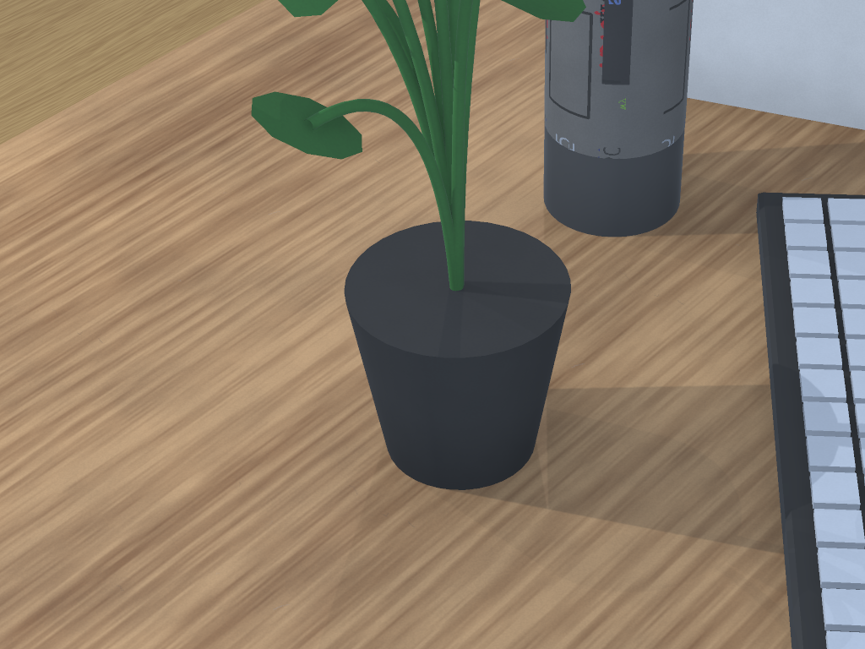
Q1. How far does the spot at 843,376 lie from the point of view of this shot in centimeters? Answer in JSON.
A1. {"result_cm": 72.3}

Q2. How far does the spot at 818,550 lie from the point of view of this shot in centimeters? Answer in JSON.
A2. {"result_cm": 65.2}

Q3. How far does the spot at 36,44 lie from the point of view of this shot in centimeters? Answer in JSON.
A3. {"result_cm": 239.2}

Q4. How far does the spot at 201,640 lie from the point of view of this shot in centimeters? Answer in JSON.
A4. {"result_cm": 65.0}

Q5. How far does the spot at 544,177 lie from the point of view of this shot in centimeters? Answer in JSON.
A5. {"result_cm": 84.0}

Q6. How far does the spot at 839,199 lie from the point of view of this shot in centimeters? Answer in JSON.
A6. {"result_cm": 81.4}

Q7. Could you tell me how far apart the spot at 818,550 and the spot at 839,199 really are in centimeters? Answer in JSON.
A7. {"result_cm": 21.1}

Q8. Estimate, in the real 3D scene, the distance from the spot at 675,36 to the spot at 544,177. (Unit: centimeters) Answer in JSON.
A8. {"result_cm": 9.7}

